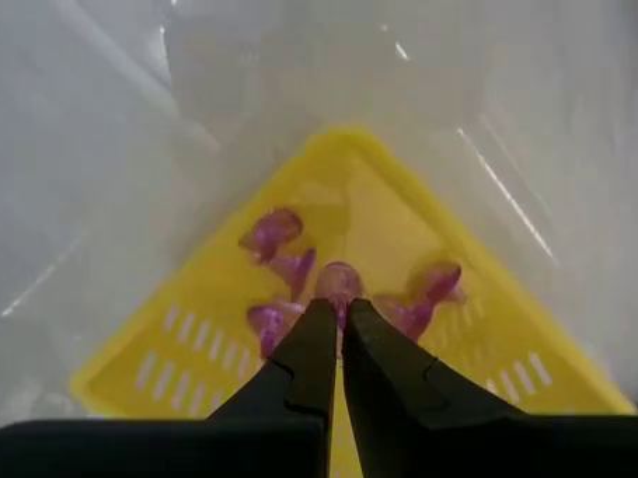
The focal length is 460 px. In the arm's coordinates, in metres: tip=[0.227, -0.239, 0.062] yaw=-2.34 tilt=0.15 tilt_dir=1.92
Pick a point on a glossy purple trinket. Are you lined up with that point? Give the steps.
Glossy purple trinket: at (335, 282)
Where the gripper would land: (342, 222)
Offset right in the picture ≈ -0.002 m
Offset up in the picture ≈ -0.024 m
Picture right, in the arm's axes = (cos(yaw), sin(yaw)) = (cos(-2.34), sin(-2.34)) = (-0.696, -0.718)
Picture up, in the arm's axes = (-sin(yaw), cos(yaw)) = (0.718, -0.696)
Move = offset right × picture right + offset up × picture up = -0.002 × (-0.696, -0.718) + (-0.024) × (0.718, -0.696) = (-0.016, 0.018) m
New position = tip + move = (0.227, -0.239) + (-0.016, 0.018) = (0.211, -0.221) m
Distance to move = √((-0.016)² + 0.018²) = 0.024 m
Lined up (within 0.02 m)? 0.024 ≥ 0.02, so no
